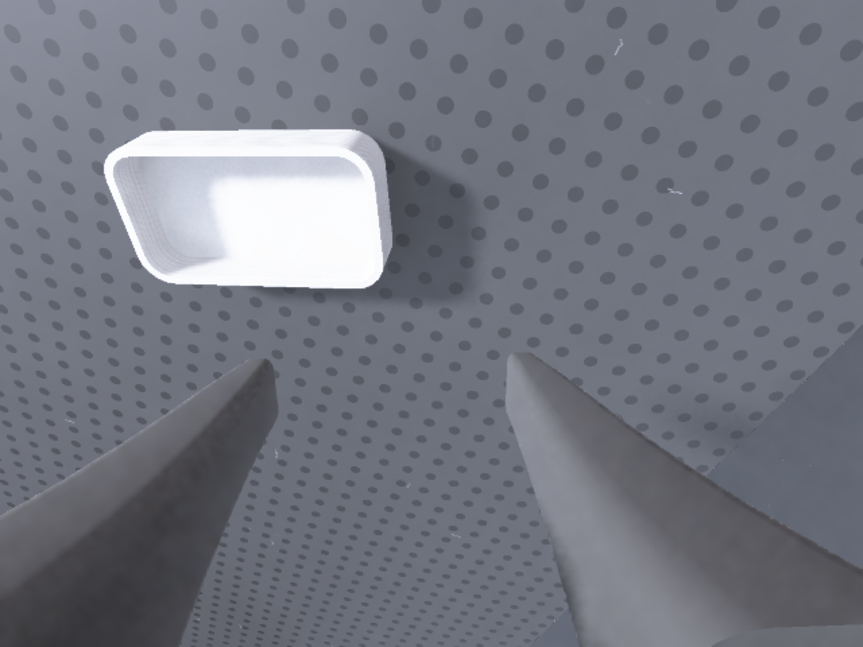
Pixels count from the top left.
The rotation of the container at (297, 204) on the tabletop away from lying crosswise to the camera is 3 deg.
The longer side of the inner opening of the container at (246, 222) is 2.9 inches.
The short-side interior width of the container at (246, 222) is 1.5 inches.
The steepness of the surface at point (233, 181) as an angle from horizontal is 0 deg.
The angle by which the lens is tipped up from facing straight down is 37 deg.
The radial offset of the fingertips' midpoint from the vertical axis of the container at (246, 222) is 2.1 inches.
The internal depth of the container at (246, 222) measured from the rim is 0.5 inches.
